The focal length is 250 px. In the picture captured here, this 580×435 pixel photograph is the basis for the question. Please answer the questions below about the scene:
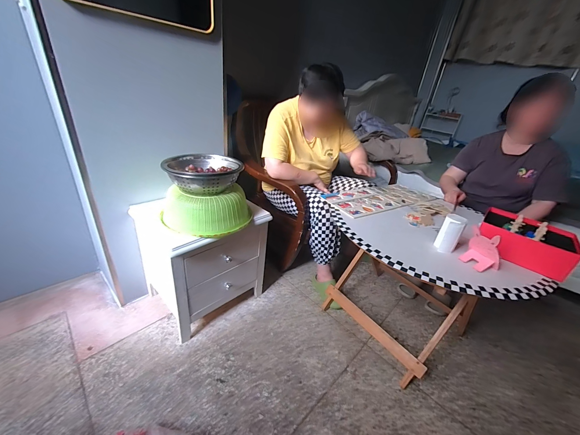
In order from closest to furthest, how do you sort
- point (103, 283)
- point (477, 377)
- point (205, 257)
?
point (205, 257) < point (477, 377) < point (103, 283)

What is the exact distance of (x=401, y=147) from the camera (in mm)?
2072

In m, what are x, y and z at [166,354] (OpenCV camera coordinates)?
(-0.492, 0.548, 1.005)

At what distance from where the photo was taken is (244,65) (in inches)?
49.04

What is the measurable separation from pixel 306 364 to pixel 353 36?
2.416m

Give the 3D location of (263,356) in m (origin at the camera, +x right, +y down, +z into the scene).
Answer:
(-0.108, 0.575, 1.041)

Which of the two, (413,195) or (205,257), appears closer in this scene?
(205,257)

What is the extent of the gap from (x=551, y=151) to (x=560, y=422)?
1.118m

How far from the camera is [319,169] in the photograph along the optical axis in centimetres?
143.9

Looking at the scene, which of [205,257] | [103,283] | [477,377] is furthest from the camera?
[103,283]

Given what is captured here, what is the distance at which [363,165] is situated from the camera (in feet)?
3.877

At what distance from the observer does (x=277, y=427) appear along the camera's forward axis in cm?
83.5

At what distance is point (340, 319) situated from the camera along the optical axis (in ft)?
4.089

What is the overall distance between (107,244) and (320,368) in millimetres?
1013

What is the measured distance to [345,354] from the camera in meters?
1.083

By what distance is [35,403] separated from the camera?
33.48 inches

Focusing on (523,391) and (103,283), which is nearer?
(523,391)

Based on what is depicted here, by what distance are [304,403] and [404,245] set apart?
2.196 ft

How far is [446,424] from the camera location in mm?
896

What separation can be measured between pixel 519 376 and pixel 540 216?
724 millimetres

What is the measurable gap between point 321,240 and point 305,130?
1.952 ft

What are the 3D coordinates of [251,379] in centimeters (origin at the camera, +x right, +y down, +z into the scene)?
(-14.6, 61.8, 95.6)

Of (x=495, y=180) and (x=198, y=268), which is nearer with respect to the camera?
(x=198, y=268)
